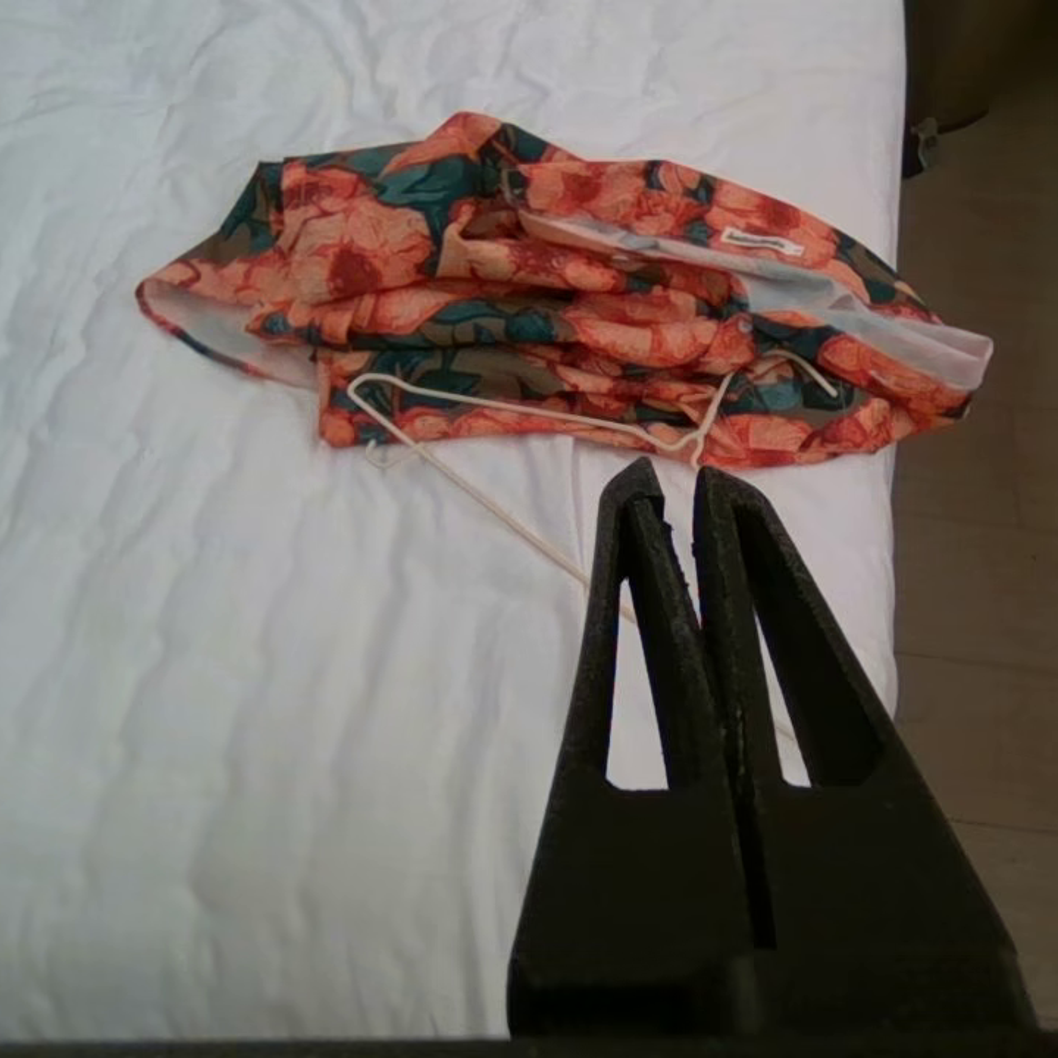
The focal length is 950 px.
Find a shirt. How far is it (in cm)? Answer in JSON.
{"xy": [570, 294], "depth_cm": 62.5}
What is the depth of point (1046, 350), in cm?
141.4
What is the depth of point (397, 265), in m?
0.610
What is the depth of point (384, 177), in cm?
63.2
